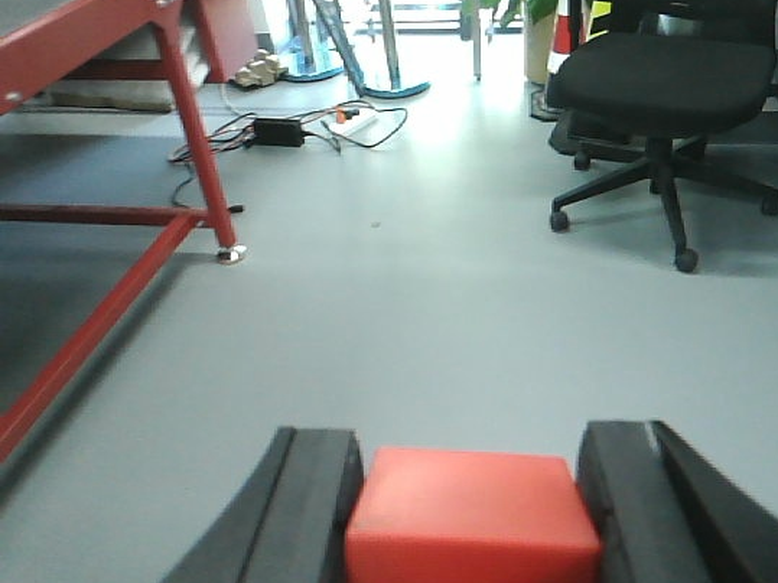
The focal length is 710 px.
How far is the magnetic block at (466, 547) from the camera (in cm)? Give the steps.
Physical size ≈ 3.2 cm
Edges: (345, 547), (599, 547)
Size in the image = 599 - 345 = 254 px
Distance = focal length × physical size / size in the image = 710 × 3.2 / 254 = 8.9 cm
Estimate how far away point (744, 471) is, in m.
1.300
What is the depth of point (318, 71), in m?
3.022
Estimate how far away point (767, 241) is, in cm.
188.6
